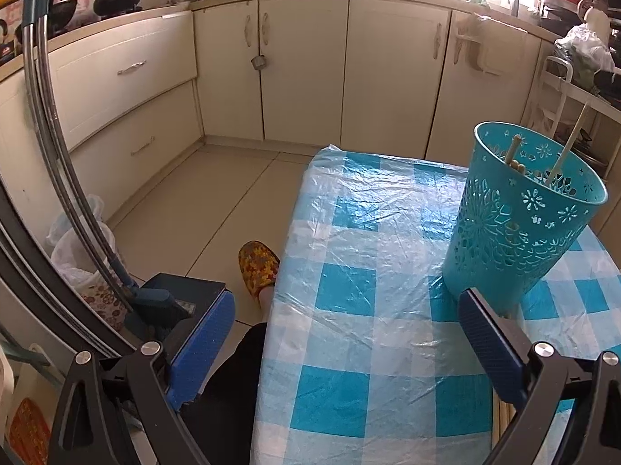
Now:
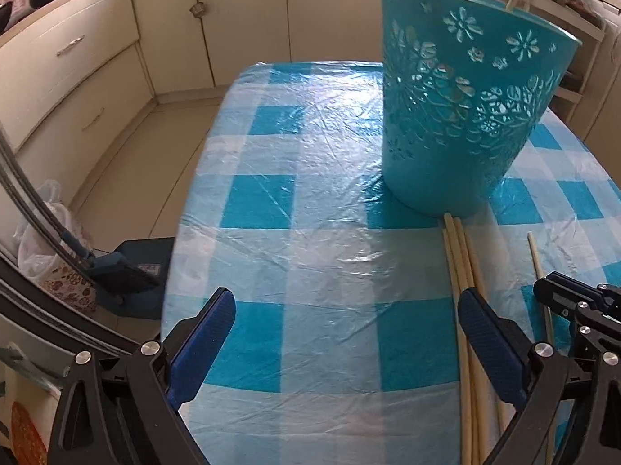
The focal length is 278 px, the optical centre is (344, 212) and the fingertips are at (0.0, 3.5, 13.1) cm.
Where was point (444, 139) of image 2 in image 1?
[501, 266]
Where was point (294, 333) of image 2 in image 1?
[377, 395]
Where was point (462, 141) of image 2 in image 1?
[513, 268]
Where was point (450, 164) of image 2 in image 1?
[500, 281]
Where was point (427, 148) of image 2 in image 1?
[487, 269]
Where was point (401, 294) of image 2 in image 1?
[454, 371]
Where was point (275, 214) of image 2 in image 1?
[361, 302]
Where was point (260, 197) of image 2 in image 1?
[347, 286]
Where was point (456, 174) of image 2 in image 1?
[503, 287]
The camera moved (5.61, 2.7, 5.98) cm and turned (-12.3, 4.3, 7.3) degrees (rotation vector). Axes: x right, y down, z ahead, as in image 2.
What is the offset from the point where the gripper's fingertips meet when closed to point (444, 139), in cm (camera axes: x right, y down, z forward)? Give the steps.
In image 1: (501, 266)
Lens distortion: too large to triangulate
Depth by eye: about 15.0 cm
Right of the camera: about 5.8 cm
Down from the camera: about -4.3 cm
Offset = (right, down, depth) - fingertips = (5.8, -4.3, 15.0) - (0.0, 3.5, 13.1) = (5.8, -7.8, 1.9) cm
Would the fingertips close on that exact spot? no
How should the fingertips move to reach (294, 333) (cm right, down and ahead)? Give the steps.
In image 1: (377, 395)
Lens distortion: too large to triangulate
Depth by eye: about 15.1 cm
Right of the camera: about -2.9 cm
Down from the camera: about 7.1 cm
Offset = (right, down, depth) - fingertips = (-2.9, 7.1, 15.1) - (0.0, 3.5, 13.1) = (-2.9, 3.6, 2.0) cm
Would the fingertips close on that exact spot? no
